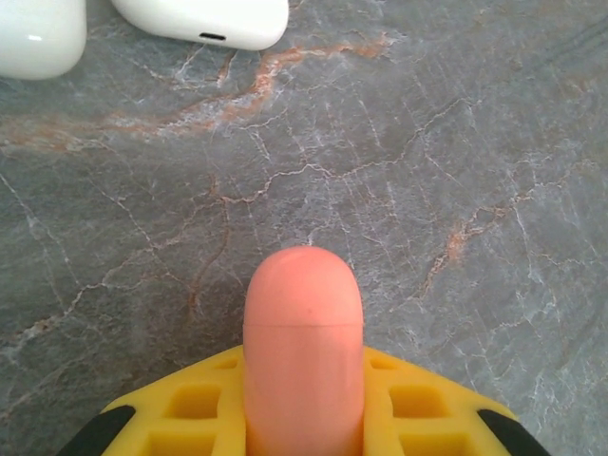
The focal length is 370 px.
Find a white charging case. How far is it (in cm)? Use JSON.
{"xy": [241, 24], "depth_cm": 12.1}
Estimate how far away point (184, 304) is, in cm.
10.8
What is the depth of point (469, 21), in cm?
22.8
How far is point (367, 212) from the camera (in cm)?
15.1
